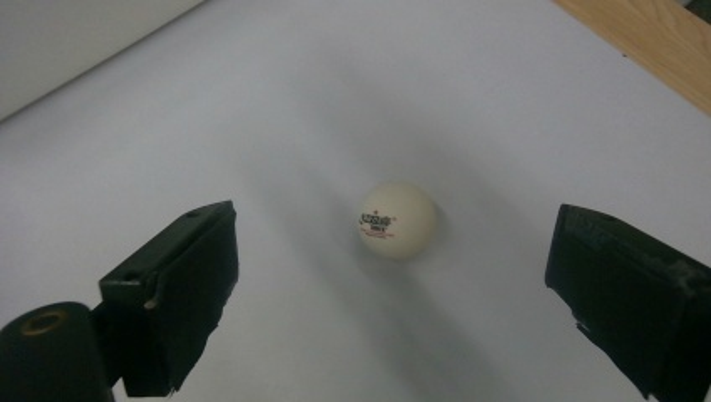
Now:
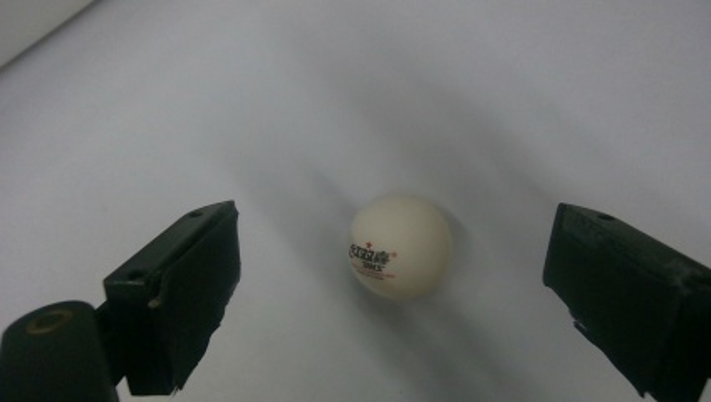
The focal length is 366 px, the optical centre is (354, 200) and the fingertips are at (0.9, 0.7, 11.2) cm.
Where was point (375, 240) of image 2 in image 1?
[380, 209]
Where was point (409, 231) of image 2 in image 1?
[405, 206]
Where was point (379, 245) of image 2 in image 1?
[383, 212]
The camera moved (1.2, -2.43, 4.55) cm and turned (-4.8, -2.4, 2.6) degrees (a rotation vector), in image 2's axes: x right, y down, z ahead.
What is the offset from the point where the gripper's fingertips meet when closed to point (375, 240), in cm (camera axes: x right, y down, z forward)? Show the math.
Same point in image 1: (380, 209)
Lens distortion: small
With the camera's turn undone = (380, 209) rotated by (4.8, 2.4, -2.6) degrees = (395, 177)
Disparity in y = 177 - 240 = -63 px
Pixels from centre = 177 - 200 = -23 px
Depth = (focal length * move down - pixels from centre * move ahead) / disparity = (366 * (-2.43) - (-23) * 4.55) / (-63) = (-889.38 - (-104.65)) / (-63) = -784.73 / (-63) = 12.5 cm
Right of the camera = (x - centre x) * depth / focal length = (375 - 354) * 12.5 / 366 = 0.7 cm
Down from the camera = (y - centre y) * depth / focal length = (240 - 200) * 12.5 / 366 = 1.4 cm
From the fingertips = (right, down, depth) - fingertips = (0.7, 1.4, 12.5) - (0.9, 0.7, 11.2) = (-0.2, 0.7, 1.3) cm
Between the fingers? maybe
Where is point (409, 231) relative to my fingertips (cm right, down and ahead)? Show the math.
Same point in image 1: (405, 206)
Lens distortion: small
With the camera's turn undone = (405, 206) rotated by (4.8, 2.4, -2.6) degrees = (420, 173)
Disparity in y = 173 - 231 = -58 px
Pixels from centre = 173 - 200 = -27 px
Depth = (focal length * move down - pixels from centre * move ahead) / disparity = (366 * (-2.43) - (-27) * 4.55) / (-58) = (-889.38 - (-122.85)) / (-58) = -766.53 / (-58) = 13.2 cm
Right of the camera = (x - centre x) * depth / focal length = (409 - 354) * 13.2 / 366 = 2.0 cm
Down from the camera = (y - centre y) * depth / focal length = (231 - 200) * 13.2 / 366 = 1.1 cm
From the fingertips = (right, down, depth) - fingertips = (2.0, 1.1, 13.2) - (0.9, 0.7, 11.2) = (1.1, 0.4, 2.0) cm
Between the fingers? no
